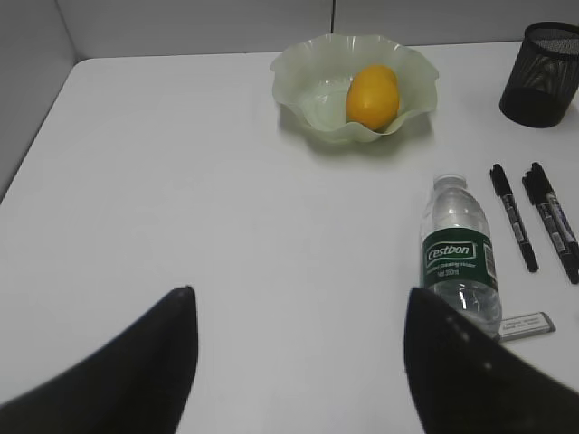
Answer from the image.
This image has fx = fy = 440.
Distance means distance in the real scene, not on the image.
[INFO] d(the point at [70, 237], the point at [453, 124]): 19 inches.
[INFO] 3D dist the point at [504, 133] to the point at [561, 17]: 12 inches.
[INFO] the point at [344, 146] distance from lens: 22 inches.
